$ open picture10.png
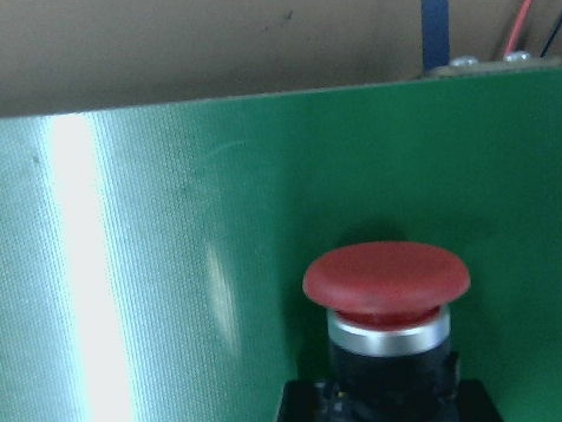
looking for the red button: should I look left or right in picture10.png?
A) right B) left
A)

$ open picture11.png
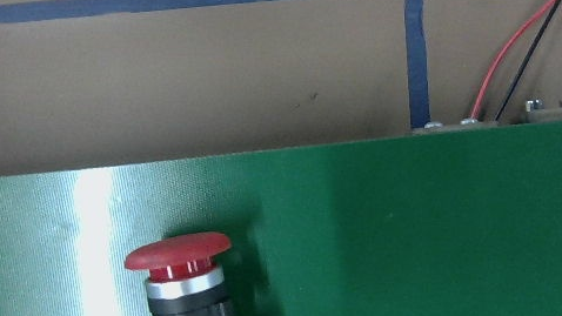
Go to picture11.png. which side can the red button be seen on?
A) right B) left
B)

